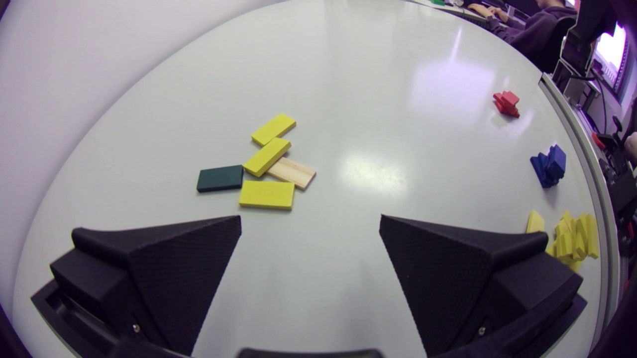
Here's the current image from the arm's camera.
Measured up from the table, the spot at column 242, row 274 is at 0.0 centimeters.
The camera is 15.0 centimeters above the table.
